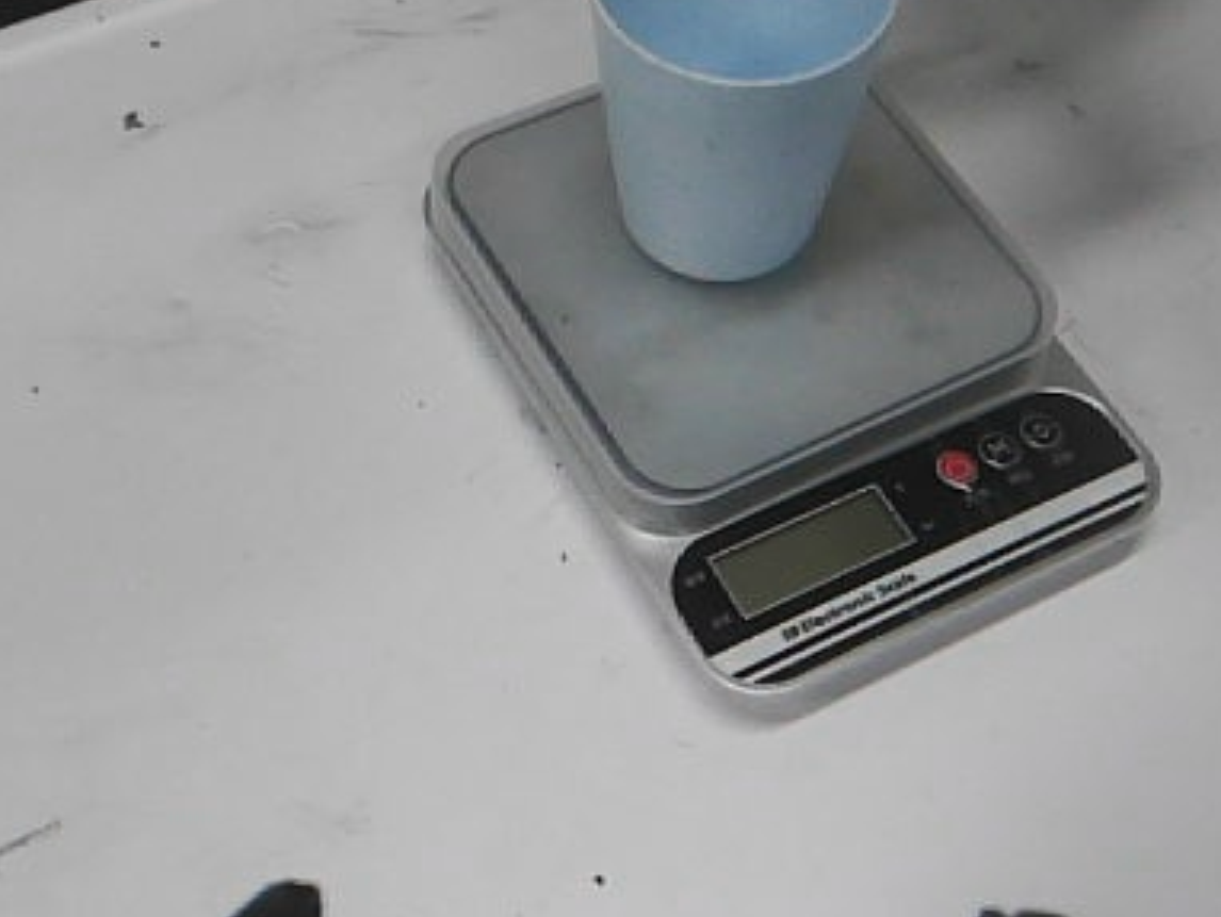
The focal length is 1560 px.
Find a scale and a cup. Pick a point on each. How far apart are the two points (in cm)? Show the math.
Scale: at (851, 455), depth ≈ 43.0 cm
Cup: at (723, 46), depth ≈ 42.5 cm
Offset in the image plane ≈ 11.5 cm
Depth offset = 43.0 - 42.5 = 0.5 cm
Total distance = √(offset in the image plane² + depth offset²) = √(11.5² + 0.5²) = 11.5 cm
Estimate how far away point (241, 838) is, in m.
0.40
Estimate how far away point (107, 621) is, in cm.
42.5
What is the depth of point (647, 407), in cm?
42.2
